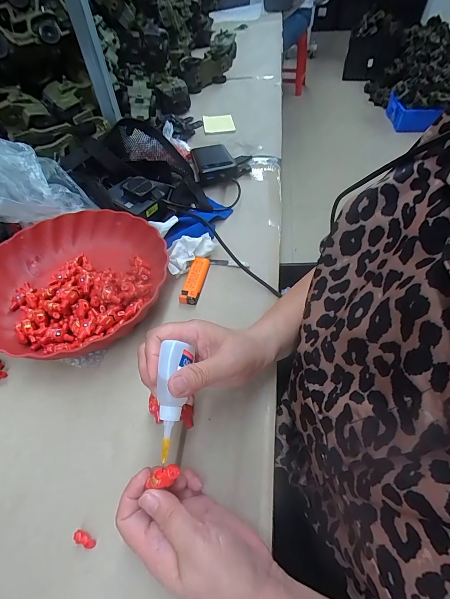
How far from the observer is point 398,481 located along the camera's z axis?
16.5 centimetres

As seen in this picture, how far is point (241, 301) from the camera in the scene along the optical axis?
15.96 inches

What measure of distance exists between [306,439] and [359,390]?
0.07 m

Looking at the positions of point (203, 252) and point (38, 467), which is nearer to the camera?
point (38, 467)

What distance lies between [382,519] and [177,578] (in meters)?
0.13

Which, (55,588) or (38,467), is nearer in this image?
(55,588)

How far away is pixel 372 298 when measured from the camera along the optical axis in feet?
0.73

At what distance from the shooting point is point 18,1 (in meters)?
0.69

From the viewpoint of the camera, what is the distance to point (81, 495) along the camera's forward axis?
0.849 ft

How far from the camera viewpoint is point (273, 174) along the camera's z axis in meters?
0.62

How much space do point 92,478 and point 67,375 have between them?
12.2 centimetres

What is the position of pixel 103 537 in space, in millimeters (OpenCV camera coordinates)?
(-102, 199, 236)

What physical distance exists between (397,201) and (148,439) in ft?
1.00

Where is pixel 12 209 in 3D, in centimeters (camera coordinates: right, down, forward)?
(-30.5, -12.7, 42.0)

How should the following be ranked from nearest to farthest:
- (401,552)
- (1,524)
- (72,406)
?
(401,552)
(1,524)
(72,406)

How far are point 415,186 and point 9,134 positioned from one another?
0.75m

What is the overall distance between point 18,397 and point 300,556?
441mm

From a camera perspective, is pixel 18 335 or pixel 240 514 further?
pixel 18 335

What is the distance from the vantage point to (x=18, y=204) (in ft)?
1.37

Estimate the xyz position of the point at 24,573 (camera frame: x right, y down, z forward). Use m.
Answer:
(-0.162, 0.221, 0.224)

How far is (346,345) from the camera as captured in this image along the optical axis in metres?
0.23

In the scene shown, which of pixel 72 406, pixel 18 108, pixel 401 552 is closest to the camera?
pixel 401 552

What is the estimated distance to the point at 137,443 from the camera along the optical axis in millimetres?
287
